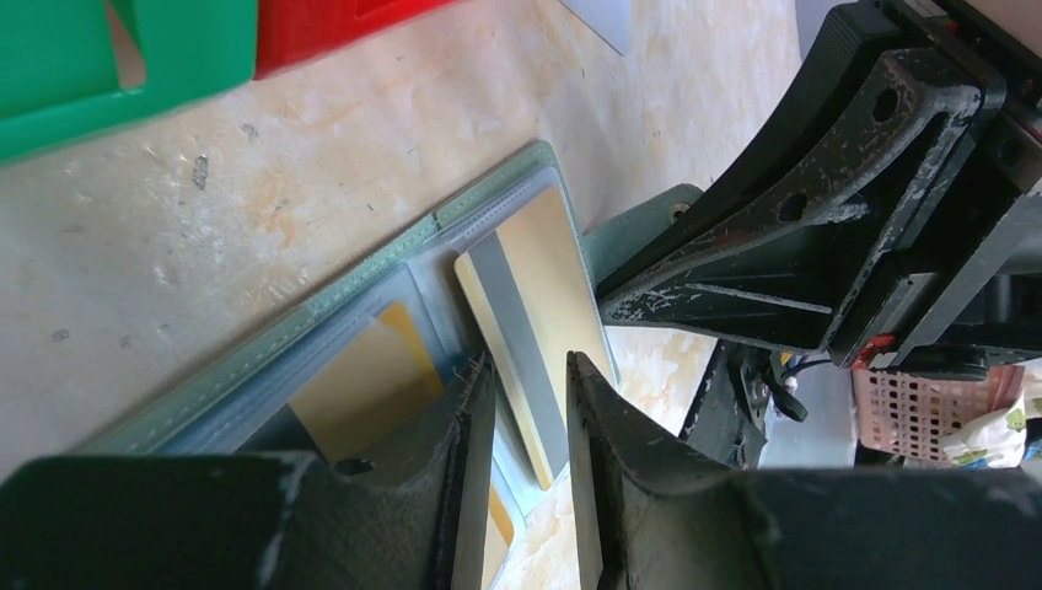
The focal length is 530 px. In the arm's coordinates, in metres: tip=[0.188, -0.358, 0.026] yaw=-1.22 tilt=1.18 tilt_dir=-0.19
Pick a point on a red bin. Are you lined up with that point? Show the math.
Red bin: pixel (305, 27)
Where the gripper would land if lowered vertically: (506, 362)
Error right in the image ~ -0.079 m
Error up in the image ~ 0.054 m
Image right, in the arm's axes = (cos(yaw), sin(yaw)) = (cos(-1.22), sin(-1.22)) = (0.344, -0.939)
Image up, in the arm's axes = (-sin(yaw), cos(yaw)) = (0.939, 0.344)
Move = error right * image right + error up * image up = -0.079 * (0.344, -0.939) + 0.054 * (0.939, 0.344) = (0.024, 0.093) m
Goal = tip + move = (0.188, -0.358) + (0.024, 0.093) = (0.212, -0.265) m
Distance to move = sqrt(0.024**2 + 0.093**2) = 0.096 m
Lined up (within 0.02 m)? 0.096 >= 0.02, so no
